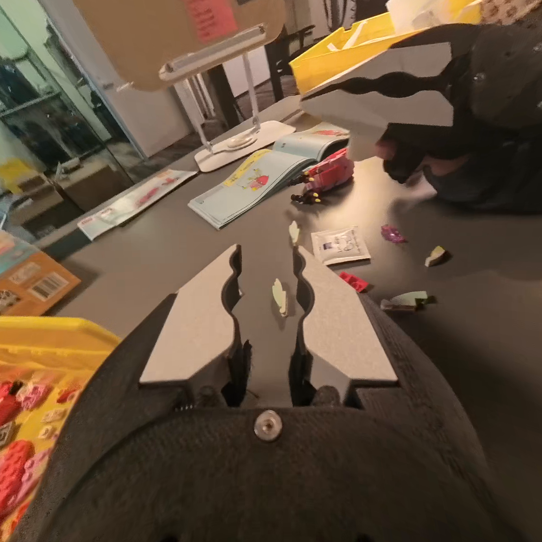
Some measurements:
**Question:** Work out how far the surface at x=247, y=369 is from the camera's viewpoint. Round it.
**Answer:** That's 7 inches.

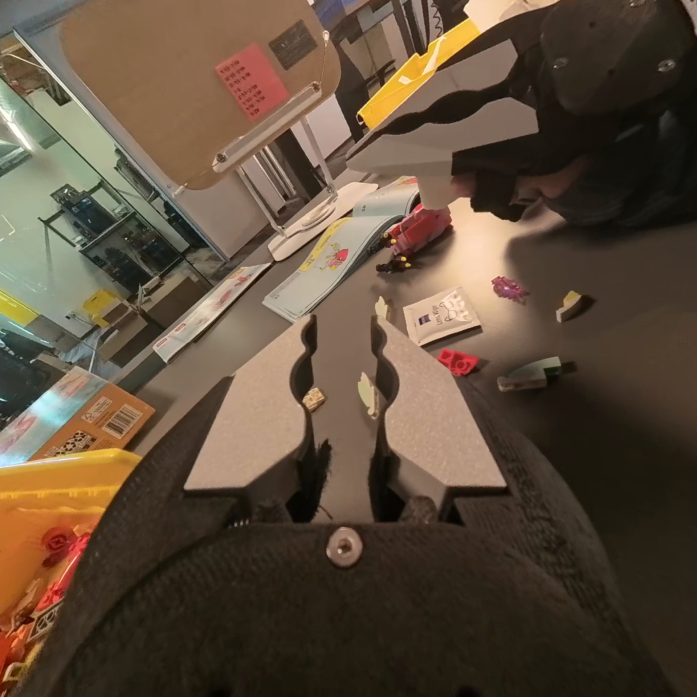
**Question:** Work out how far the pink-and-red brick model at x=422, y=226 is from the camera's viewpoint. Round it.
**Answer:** That's 11 inches.

